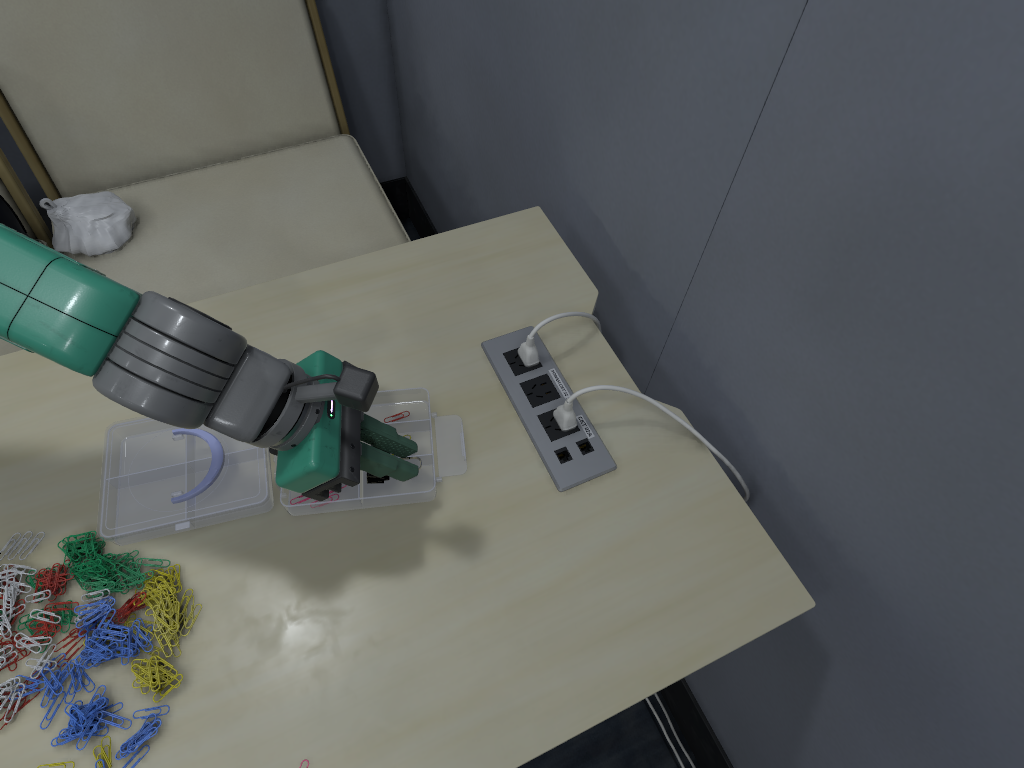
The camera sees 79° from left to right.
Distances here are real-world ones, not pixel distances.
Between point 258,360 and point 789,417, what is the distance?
1.598ft

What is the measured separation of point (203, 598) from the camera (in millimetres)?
565

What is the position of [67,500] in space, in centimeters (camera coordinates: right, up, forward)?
(-43.6, -11.4, 61.0)

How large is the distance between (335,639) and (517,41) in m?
0.803

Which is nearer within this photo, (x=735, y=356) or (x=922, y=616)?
(x=922, y=616)

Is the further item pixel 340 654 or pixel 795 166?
pixel 340 654

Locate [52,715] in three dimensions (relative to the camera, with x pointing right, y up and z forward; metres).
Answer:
(-0.375, -0.271, 0.508)

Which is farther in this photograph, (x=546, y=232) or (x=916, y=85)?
(x=546, y=232)

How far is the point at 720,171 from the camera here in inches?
23.12

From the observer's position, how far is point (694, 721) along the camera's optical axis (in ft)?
3.626

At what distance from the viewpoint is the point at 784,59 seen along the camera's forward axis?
480mm

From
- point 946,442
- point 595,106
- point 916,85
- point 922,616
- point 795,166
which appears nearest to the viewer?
point 916,85

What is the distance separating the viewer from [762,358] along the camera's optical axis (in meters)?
0.621

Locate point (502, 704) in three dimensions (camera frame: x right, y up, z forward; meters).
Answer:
(-0.008, -0.272, 0.529)

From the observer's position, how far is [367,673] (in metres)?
0.537

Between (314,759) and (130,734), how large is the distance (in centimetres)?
15.2

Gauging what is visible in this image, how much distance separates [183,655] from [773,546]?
554 mm

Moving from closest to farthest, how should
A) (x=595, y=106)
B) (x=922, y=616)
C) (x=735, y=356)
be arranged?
(x=922, y=616)
(x=735, y=356)
(x=595, y=106)

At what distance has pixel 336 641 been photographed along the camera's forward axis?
55.0cm

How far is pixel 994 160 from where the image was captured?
36.8 centimetres

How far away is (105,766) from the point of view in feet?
1.614

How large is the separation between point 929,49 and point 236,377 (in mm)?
496

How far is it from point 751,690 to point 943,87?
2.613 feet
